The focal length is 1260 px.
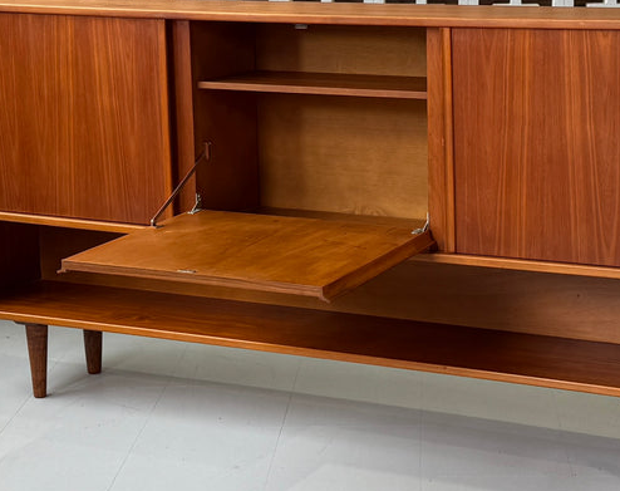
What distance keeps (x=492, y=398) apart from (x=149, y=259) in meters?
1.34

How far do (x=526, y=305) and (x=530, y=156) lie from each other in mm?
617

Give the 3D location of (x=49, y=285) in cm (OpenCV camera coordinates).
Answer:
(-84, 13, 413)

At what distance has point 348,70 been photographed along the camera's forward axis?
3708mm

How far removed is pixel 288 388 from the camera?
4.02m

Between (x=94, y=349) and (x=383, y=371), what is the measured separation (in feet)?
3.10

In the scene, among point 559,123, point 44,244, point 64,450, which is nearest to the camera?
point 559,123

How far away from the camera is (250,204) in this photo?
12.7 feet

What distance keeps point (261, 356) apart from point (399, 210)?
0.91m

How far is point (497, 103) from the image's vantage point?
10.2 ft

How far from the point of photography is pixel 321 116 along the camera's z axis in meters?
3.77

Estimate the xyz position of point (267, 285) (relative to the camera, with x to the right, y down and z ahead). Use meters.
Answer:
(-0.09, 0.09, 2.85)

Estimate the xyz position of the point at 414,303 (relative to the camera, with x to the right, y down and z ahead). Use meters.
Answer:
(0.31, 0.17, 3.73)

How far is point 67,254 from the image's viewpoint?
13.9 ft

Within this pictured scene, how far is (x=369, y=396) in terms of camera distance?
3.94m

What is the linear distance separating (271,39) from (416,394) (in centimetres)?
118

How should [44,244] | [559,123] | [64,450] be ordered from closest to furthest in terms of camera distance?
[559,123], [64,450], [44,244]

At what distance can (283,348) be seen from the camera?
3.45 metres

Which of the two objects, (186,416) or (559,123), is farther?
(186,416)

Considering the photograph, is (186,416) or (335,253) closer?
(335,253)

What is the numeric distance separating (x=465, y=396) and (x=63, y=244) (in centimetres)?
142

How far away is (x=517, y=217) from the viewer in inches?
124

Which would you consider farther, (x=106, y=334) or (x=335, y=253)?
(x=106, y=334)
